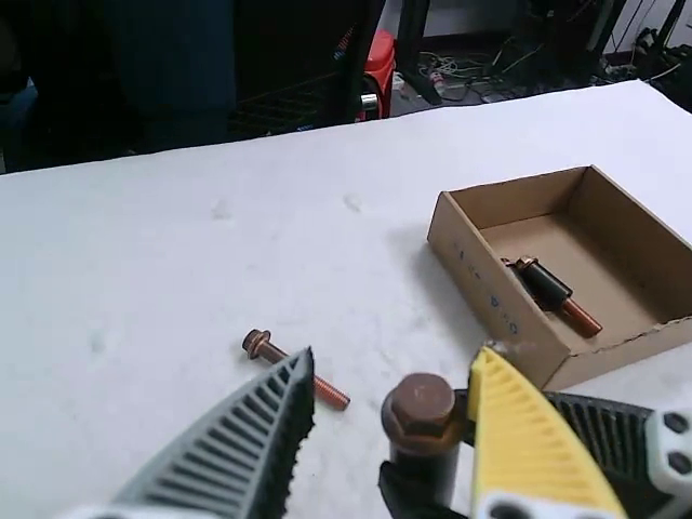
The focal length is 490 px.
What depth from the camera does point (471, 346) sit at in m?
0.325

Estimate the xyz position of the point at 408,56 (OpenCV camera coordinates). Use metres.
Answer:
(0.308, -1.031, 2.464)

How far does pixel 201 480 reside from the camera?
0.256ft

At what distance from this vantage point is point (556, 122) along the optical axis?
544mm

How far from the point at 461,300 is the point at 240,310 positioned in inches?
6.15

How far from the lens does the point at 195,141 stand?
20.86 inches

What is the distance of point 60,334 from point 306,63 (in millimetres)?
486

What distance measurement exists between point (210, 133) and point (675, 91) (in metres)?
2.214

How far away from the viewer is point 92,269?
1.166ft

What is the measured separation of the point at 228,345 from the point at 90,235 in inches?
6.22

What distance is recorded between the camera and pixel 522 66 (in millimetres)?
2468

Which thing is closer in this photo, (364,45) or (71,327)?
(71,327)

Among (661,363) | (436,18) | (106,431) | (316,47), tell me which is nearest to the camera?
(106,431)

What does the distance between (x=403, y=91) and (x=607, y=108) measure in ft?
5.821

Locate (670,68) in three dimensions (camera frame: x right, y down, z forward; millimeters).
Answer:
(1496, -891, 2249)

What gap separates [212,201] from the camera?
41.4cm

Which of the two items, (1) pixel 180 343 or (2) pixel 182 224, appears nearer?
(1) pixel 180 343

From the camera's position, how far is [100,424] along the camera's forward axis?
0.274m

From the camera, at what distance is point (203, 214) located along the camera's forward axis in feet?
1.322

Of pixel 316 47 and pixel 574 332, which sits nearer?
pixel 574 332

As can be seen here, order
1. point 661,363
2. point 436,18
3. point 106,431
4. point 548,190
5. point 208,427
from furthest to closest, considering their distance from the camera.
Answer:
point 436,18 > point 548,190 > point 661,363 > point 106,431 > point 208,427

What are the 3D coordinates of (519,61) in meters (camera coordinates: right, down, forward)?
(0.870, -1.011, 2.471)

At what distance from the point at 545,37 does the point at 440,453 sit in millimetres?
2682
